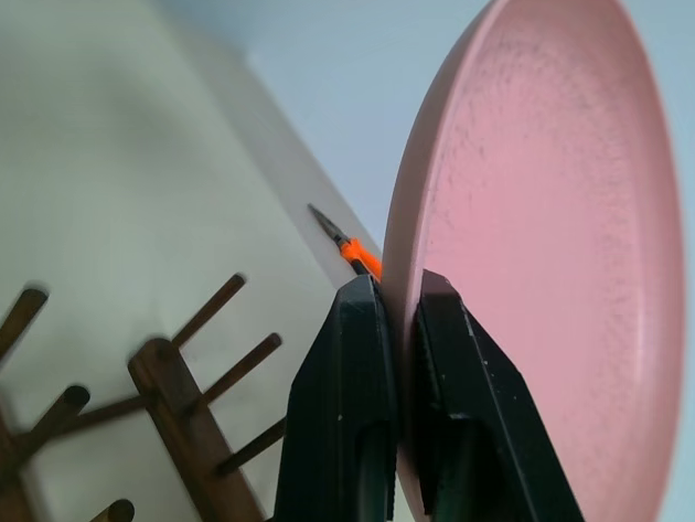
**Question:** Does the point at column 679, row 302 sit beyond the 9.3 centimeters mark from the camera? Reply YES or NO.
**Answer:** YES

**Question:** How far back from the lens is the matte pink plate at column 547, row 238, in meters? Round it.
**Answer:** 0.17 meters

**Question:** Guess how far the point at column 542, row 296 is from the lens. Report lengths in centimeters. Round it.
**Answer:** 16 centimeters

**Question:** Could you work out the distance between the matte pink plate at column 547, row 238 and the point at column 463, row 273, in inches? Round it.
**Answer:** 2 inches

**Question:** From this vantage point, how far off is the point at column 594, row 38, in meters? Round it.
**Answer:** 0.16 meters

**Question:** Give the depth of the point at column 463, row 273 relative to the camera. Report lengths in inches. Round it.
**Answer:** 5 inches

